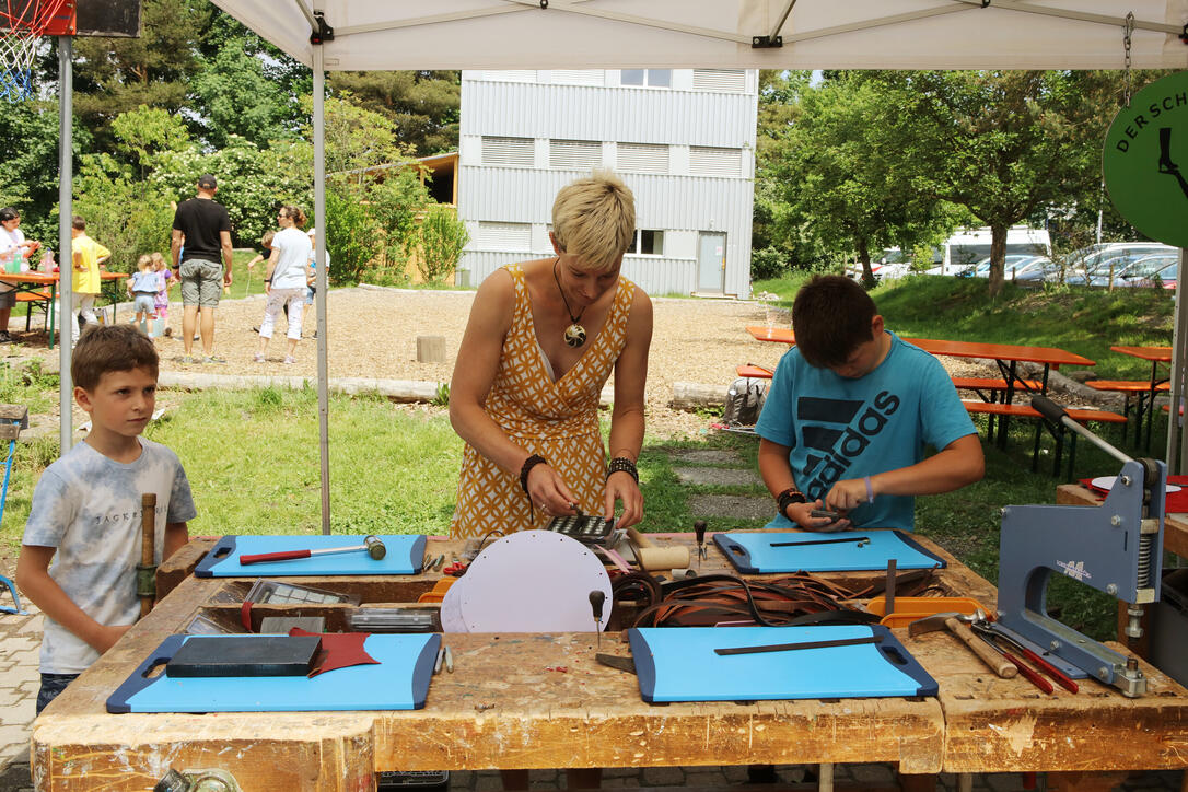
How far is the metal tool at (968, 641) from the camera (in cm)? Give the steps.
Edge pixels: (910, 622), (1018, 671)
True span parallel to the image plane ≈ 21.1 cm
Span in pixels = √((1018 - 910)² + (671 - 622)²) = 119 px
Focal length ≈ 1000 px
Distance from the camera = focal length × true span / span in pixels = 1000 × 21.1 / 119 = 177.3 cm
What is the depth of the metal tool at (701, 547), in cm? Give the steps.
Edge pixels: (699, 519), (699, 568)
True span parallel to the image plane ≈ 12.0 cm
Span in pixels = 568 - 519 = 49 px
Distance from the camera = focal length × true span / span in pixels = 1000 × 12.0 / 49 = 244.9 cm
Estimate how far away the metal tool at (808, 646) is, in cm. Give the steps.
Edge pixels: (715, 652), (881, 640)
True span parallel to the image plane ≈ 27.9 cm
Span in pixels = √((881 - 715)² + (652 - 640)²) = 166 px
Distance from the camera = focal length × true span / span in pixels = 1000 × 27.9 / 166 = 168.1 cm
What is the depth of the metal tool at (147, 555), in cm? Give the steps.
Edge pixels: (147, 493), (146, 615)
True span parallel to the image plane ≈ 28.9 cm
Span in pixels = √((147 - 146)² + (615 - 493)²) = 122 px
Distance from the camera = focal length × true span / span in pixels = 1000 × 28.9 / 122 = 236.9 cm
